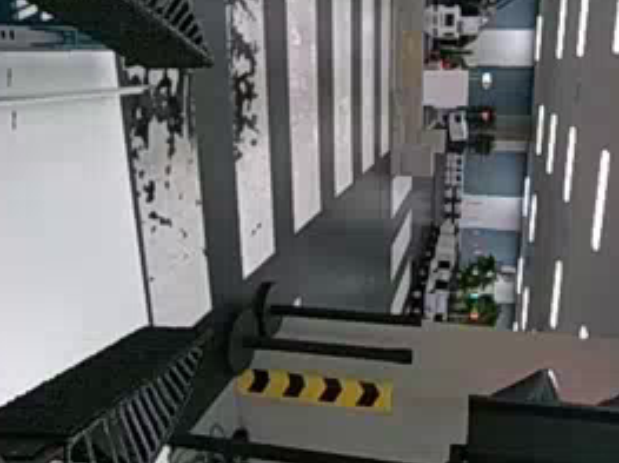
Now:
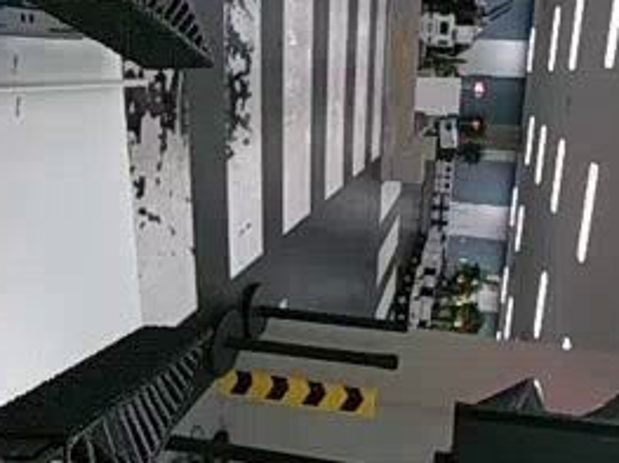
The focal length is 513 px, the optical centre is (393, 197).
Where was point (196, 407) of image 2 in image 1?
[214, 406]
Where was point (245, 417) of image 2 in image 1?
[264, 414]
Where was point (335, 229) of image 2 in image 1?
[346, 225]
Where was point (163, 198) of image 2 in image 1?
[173, 201]
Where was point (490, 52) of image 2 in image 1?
[497, 42]
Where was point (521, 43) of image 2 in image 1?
[528, 32]
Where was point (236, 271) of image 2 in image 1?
[249, 271]
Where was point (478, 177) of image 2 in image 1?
[490, 168]
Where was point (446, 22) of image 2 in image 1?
[451, 14]
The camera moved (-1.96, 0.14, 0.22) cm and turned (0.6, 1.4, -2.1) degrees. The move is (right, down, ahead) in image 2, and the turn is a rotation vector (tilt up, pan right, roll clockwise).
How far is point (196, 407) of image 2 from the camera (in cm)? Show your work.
Same point in image 1: (214, 406)
Lens distortion: small
Without the rotation = (214, 406) rotated by (-0.6, -1.4, 2.1) degrees = (191, 407)
Disparity in x = 191 - 196 = -5 px, too small to triangulate
Depth by eye ≈ 235.5 cm
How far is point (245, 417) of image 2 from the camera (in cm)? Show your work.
Same point in image 1: (264, 414)
Lens distortion: small
Without the rotation = (264, 414) rotated by (-0.6, -1.4, 2.1) degrees = (242, 417)
Disparity in x = 242 - 245 = -3 px, too small to triangulate
Depth by eye ≈ 261.0 cm
